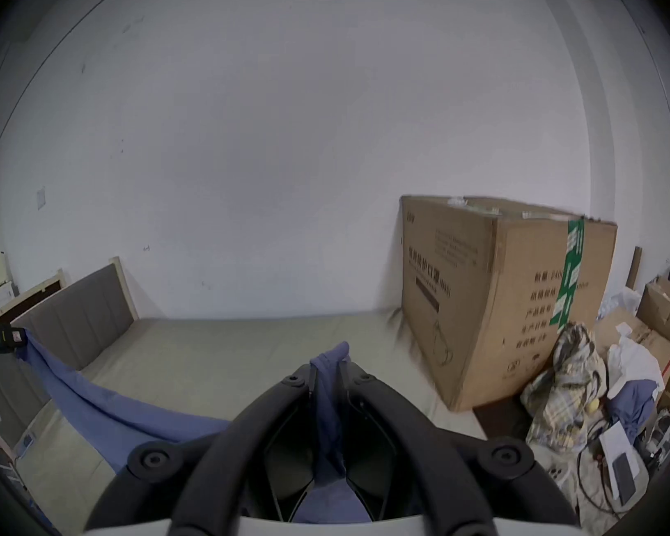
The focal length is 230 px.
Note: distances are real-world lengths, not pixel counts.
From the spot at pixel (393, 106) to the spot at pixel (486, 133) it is 46 centimetres.
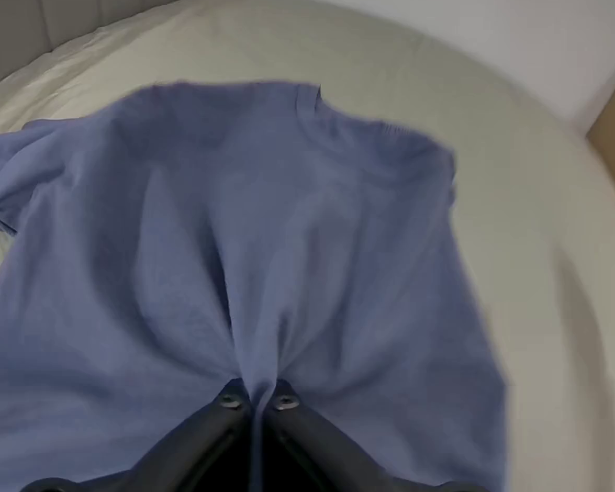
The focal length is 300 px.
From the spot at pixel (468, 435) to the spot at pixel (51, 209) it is 27 centimetres.
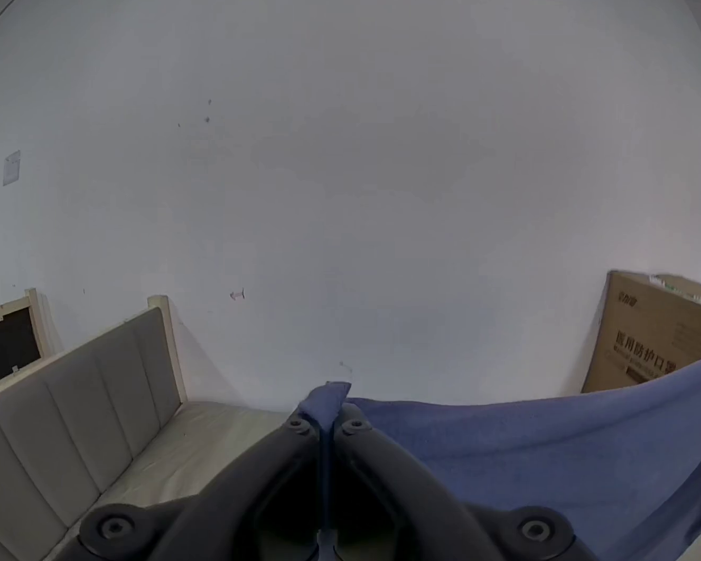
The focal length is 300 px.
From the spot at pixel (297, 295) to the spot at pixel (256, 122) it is 52 centimetres.
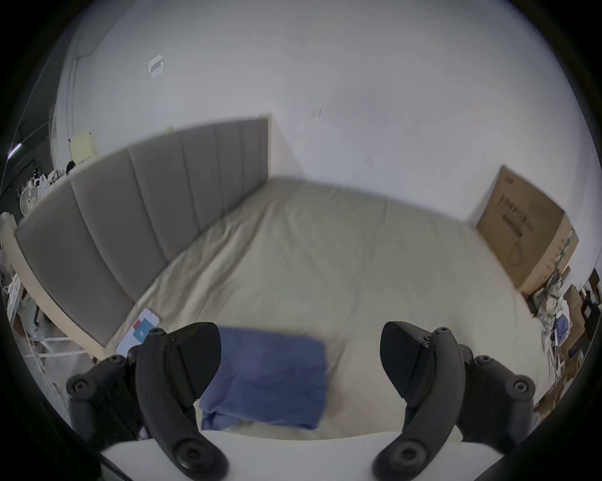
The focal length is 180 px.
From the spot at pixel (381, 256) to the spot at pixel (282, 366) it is 44 centimetres.
